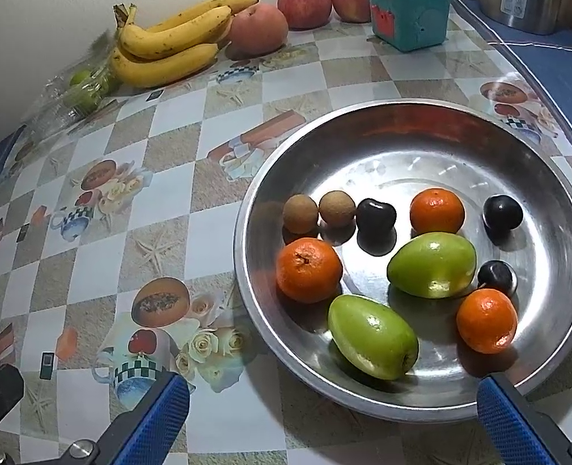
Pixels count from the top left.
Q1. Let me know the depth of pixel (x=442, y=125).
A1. 25.0 cm

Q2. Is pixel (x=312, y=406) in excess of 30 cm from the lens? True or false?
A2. False

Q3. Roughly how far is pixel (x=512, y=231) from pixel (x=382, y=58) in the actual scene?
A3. 24.9 cm

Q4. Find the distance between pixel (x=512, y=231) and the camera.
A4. 20.9 cm

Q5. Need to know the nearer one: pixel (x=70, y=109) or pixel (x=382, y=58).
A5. Pixel (x=382, y=58)

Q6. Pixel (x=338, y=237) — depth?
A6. 24.0 cm

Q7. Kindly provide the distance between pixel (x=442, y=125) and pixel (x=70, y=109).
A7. 53.0 cm

